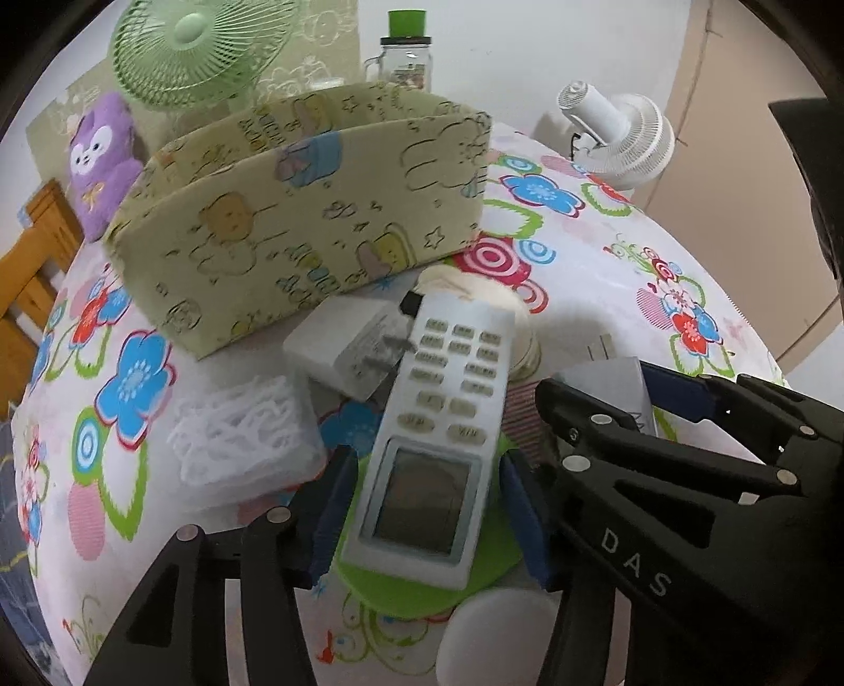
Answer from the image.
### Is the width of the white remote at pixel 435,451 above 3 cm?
yes

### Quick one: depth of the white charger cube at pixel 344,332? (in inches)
I'd estimate 5.4 in.

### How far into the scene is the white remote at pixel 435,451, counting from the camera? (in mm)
I'd estimate 110 mm.

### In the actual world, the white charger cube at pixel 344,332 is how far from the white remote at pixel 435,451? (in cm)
Close to 6.4 cm.

